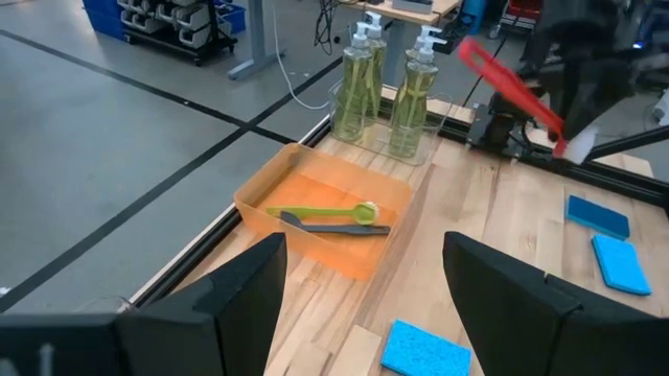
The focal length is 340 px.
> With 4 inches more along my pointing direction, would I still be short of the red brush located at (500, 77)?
Yes.
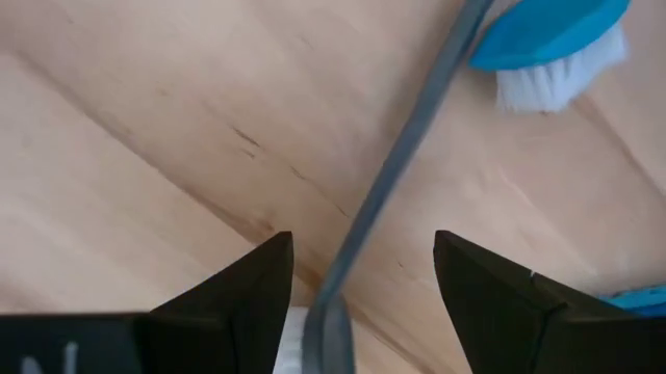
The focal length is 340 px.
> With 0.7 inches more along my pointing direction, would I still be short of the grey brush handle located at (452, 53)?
Yes.
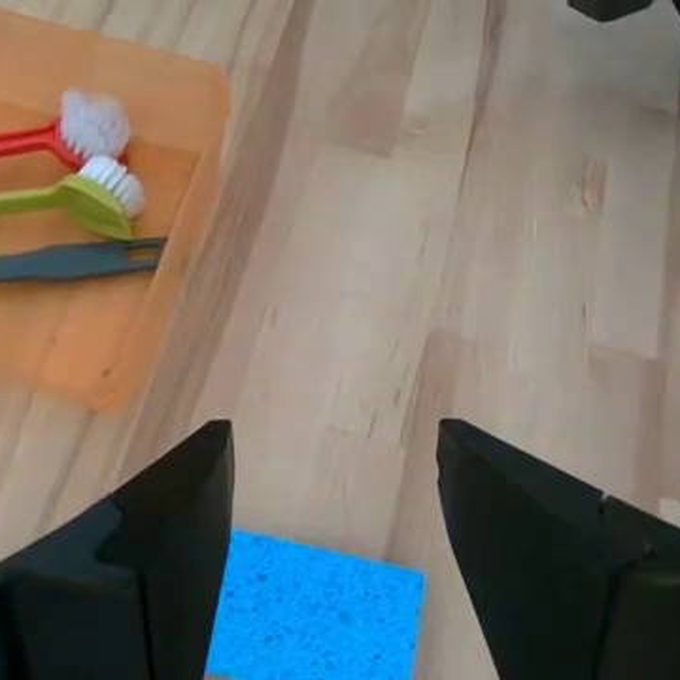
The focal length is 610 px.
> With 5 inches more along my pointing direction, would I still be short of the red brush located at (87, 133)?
Yes.
